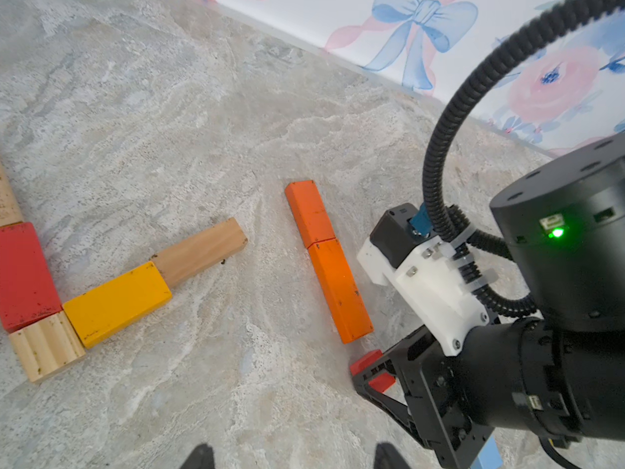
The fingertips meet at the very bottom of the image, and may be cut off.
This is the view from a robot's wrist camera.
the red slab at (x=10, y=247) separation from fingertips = 21.9cm
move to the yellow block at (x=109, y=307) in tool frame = 12.3cm to the left, 3.3cm down, 12.2cm forward
